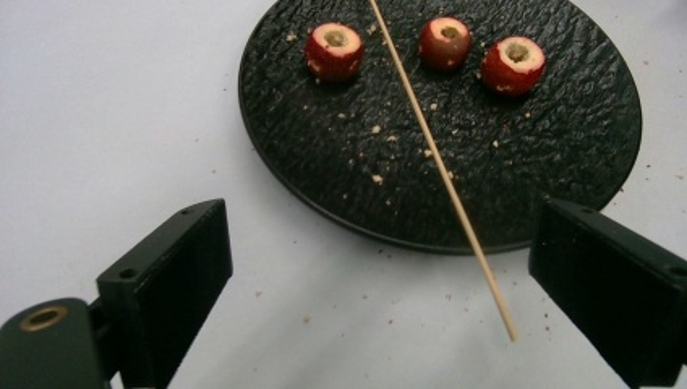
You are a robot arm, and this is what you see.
Question: depth from camera for the bamboo skewer seen at (x=441, y=166)
Spell it out.
Answer: seventeen centimetres

Question: hey which is further back, the spot at (x=187, y=277) or the black plate seen at (x=567, y=153)
Answer: the black plate seen at (x=567, y=153)

Question: How far does the camera sit from the spot at (x=140, y=120)? Spell it out.
Answer: twenty centimetres

Question: How much distance separates the camera from the spot at (x=41, y=57)? Spell it out.
Answer: twenty-two centimetres

Question: In this image, is the spot at (x=652, y=47) over 33 centimetres away from the camera?
Answer: nope

